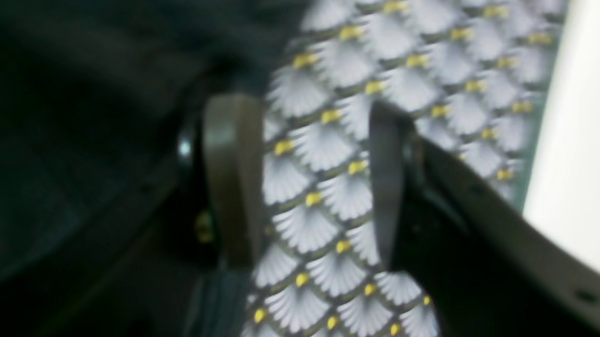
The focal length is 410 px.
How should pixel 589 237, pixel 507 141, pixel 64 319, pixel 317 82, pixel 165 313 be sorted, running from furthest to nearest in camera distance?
pixel 589 237
pixel 507 141
pixel 317 82
pixel 165 313
pixel 64 319

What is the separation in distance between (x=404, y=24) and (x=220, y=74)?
0.097m

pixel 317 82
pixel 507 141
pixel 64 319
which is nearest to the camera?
pixel 64 319

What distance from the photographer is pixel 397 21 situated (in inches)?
7.74

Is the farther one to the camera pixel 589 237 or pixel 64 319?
pixel 589 237

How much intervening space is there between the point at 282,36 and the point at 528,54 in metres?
0.149

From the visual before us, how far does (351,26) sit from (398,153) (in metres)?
0.120

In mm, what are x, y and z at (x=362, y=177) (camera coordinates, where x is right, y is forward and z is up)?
(31, 203, -4)

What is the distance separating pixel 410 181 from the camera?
83mm

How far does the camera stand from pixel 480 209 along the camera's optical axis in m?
0.073

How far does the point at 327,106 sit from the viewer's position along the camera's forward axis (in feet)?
0.629

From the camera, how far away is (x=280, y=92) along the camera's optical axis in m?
0.184

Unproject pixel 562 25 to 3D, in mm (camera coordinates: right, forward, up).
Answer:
(154, 231, 84)

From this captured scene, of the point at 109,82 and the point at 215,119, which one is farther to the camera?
the point at 109,82

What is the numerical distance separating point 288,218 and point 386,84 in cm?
8.2

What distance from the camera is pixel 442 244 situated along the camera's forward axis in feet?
0.264

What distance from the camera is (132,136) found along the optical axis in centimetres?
15.6

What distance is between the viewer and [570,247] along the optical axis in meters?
0.267

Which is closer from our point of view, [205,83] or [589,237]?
[205,83]

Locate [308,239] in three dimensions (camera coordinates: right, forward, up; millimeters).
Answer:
(5, 199, -35)

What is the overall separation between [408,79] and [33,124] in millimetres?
163

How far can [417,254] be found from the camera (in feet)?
0.298

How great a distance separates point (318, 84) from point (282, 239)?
0.075 meters
